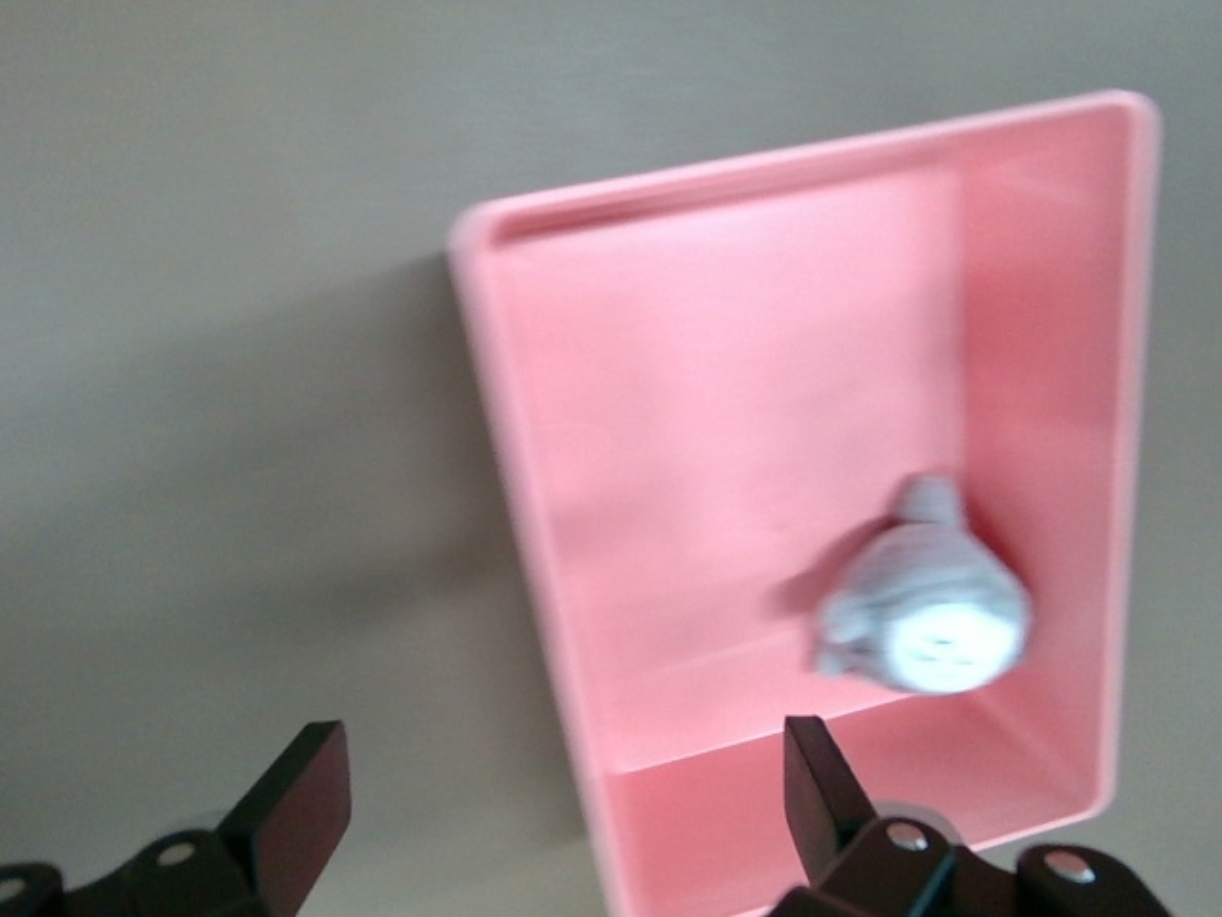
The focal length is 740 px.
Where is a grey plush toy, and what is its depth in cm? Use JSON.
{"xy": [927, 616], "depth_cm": 33.4}
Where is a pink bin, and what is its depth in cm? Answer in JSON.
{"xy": [722, 348], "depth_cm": 35.0}
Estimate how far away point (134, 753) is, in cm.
36.2
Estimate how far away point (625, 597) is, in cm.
38.3
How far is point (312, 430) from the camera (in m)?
0.330
